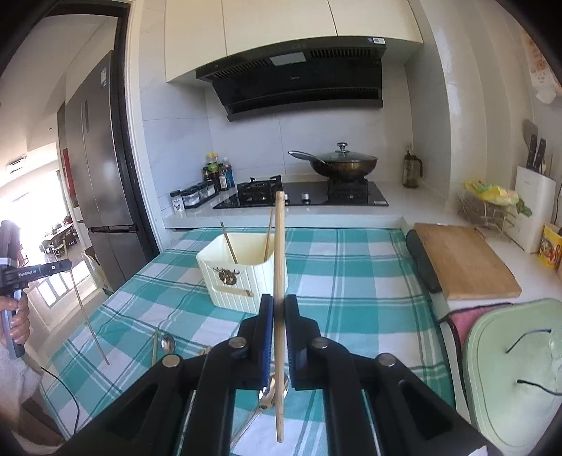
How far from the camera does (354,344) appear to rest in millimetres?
321

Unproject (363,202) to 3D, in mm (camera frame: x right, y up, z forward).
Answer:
(330, 156, 772)

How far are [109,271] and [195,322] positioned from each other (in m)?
1.474

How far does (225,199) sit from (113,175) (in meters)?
0.637

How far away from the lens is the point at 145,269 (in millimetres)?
640

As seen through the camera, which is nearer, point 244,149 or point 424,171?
point 424,171

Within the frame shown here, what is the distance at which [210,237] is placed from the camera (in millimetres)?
794

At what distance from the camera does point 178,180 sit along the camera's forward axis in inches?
40.18

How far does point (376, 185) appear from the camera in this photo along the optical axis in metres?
1.014

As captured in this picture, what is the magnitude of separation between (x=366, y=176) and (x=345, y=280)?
0.869 meters

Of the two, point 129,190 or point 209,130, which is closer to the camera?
point 129,190

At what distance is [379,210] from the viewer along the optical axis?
2.273ft

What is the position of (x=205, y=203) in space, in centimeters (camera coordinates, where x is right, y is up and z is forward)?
(-36.8, 20.1, 105.2)

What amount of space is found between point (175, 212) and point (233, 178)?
1.722ft

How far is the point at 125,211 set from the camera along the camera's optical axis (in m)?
0.926

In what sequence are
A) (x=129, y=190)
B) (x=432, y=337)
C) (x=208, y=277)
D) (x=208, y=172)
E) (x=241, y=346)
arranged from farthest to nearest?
(x=208, y=172)
(x=129, y=190)
(x=208, y=277)
(x=432, y=337)
(x=241, y=346)

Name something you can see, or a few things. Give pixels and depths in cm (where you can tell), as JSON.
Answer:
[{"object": "wooden cutting board", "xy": [464, 263]}, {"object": "lidded wok", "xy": [339, 165], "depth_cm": 78.2}, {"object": "green lidded bin", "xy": [513, 368]}, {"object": "spoon", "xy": [168, 344], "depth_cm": 33.9}]

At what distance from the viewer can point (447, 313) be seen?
0.871 ft
